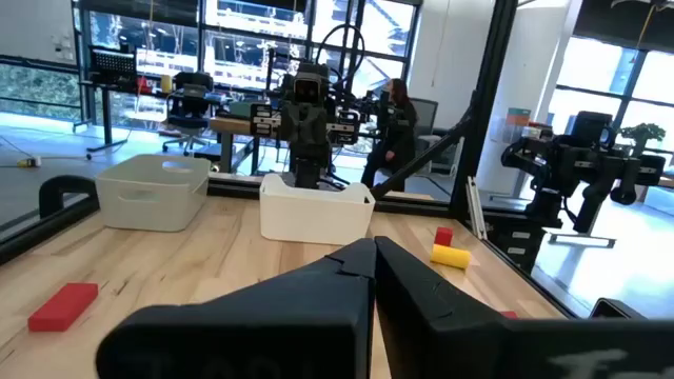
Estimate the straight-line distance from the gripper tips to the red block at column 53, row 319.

373 mm

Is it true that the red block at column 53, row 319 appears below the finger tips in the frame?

yes

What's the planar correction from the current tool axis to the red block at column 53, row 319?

288 mm to the left, then 170 mm down

